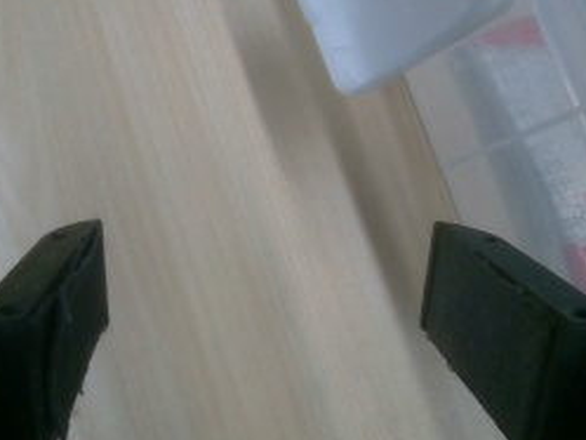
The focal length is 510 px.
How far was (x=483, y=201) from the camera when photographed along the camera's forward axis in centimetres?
20.5

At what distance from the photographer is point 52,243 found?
84 millimetres

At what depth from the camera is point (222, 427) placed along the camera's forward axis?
0.631 ft

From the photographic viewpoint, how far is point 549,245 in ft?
0.66

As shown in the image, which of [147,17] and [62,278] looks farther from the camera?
[147,17]

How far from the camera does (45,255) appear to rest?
0.08 m

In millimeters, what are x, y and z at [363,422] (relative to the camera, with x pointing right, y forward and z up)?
(26, 198, -76)

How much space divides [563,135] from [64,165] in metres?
0.18

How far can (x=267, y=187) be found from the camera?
0.646 ft

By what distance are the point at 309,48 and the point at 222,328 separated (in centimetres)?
11.3

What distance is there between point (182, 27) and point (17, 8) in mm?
67

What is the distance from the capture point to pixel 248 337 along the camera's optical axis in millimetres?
195

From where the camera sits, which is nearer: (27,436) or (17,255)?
(27,436)

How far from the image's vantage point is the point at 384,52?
0.14m

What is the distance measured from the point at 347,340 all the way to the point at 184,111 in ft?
0.35

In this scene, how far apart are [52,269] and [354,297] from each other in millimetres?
140

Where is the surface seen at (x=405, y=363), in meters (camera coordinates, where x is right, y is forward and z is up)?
(0.042, 0.201, -0.054)

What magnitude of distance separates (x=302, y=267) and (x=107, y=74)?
10.7 cm

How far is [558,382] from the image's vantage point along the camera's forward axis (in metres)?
0.07

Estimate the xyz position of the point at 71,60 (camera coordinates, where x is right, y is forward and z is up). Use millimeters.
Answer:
(-87, 191, 63)

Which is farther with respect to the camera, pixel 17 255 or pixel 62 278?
pixel 17 255
